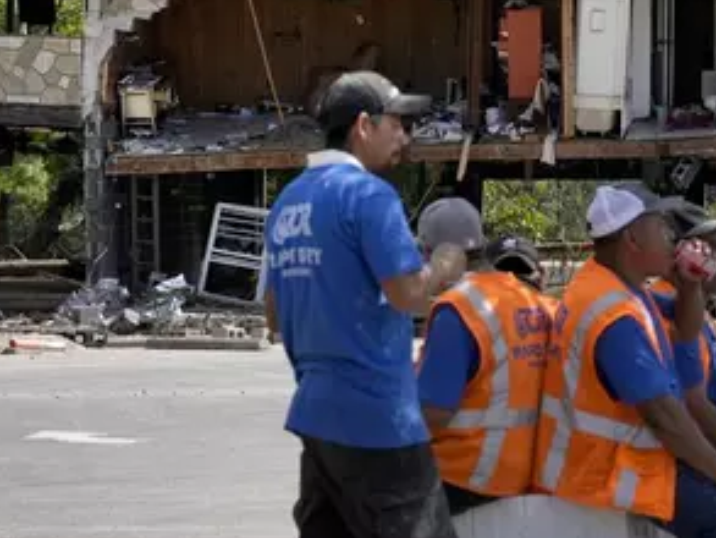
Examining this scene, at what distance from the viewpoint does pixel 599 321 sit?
7342mm

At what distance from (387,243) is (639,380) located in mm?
1081

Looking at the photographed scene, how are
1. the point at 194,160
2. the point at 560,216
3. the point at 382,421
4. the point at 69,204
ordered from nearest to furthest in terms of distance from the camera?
1. the point at 382,421
2. the point at 194,160
3. the point at 560,216
4. the point at 69,204

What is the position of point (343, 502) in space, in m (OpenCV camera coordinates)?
(-0.04, 0.67, 6.84)

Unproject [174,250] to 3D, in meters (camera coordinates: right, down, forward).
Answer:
(-2.41, -0.24, 31.24)

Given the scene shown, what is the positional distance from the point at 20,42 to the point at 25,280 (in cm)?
506

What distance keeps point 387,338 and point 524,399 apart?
2.95ft

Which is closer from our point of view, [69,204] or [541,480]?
[541,480]

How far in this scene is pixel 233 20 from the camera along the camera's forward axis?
32.8 meters

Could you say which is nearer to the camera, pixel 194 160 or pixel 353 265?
pixel 353 265

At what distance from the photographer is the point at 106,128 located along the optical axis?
30.1 metres

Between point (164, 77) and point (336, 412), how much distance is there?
25.6 m

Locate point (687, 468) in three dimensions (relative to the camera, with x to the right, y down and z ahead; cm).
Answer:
(106, 64, 754)

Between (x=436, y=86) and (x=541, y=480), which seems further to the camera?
(x=436, y=86)

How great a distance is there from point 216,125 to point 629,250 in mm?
24089

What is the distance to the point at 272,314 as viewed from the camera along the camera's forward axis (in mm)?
7169

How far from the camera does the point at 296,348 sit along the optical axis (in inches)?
272

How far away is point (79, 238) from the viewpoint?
4532 cm

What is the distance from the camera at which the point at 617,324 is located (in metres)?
7.31

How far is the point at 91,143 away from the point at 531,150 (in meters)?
5.56

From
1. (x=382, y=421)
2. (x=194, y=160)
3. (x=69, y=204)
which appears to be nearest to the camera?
(x=382, y=421)

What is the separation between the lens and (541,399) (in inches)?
297

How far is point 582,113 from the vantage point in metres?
29.0
